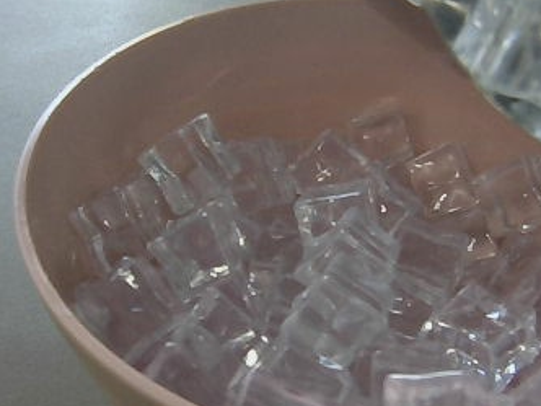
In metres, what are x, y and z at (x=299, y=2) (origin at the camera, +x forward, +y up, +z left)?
(0.284, 0.073, -0.010)

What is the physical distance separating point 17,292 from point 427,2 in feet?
0.64

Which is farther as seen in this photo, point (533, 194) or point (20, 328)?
point (20, 328)

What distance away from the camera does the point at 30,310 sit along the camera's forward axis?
0.970 feet

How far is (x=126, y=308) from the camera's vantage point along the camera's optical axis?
21.6 centimetres

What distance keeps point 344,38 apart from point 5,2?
306 mm

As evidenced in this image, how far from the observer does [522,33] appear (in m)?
0.17

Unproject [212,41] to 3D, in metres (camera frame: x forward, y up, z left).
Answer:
(0.278, 0.058, 0.021)

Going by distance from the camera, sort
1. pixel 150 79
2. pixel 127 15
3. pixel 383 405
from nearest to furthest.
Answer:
pixel 383 405 → pixel 150 79 → pixel 127 15

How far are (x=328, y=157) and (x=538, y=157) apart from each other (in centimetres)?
7.3

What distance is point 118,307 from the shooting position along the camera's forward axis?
0.706 feet

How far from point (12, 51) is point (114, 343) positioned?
0.987 feet

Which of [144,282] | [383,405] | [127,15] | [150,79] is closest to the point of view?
[383,405]

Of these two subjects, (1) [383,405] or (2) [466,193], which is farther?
(2) [466,193]

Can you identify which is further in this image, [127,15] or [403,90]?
[127,15]

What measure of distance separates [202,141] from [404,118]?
0.270 ft

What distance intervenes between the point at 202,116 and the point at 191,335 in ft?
0.32

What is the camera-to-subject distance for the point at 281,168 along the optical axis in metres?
0.27

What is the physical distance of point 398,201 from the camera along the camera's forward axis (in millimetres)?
268

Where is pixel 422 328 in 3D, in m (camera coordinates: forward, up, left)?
(0.225, -0.037, -0.045)

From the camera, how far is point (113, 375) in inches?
6.06

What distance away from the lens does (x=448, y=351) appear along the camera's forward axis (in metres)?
0.22

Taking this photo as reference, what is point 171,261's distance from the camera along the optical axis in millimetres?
229
